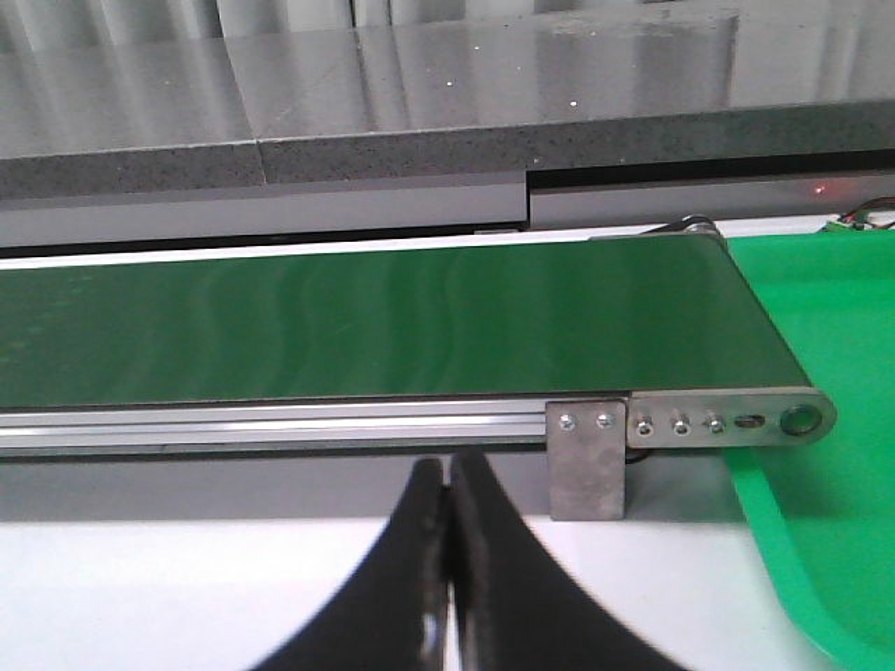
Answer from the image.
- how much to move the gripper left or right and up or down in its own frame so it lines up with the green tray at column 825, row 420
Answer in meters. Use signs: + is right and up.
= 0.149, -0.061
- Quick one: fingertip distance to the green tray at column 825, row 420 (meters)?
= 0.214
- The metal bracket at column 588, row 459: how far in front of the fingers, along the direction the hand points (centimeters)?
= 15.7
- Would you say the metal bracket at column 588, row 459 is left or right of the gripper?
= right
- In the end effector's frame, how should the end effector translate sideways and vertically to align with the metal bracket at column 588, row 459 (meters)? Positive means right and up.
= 0.060, -0.089
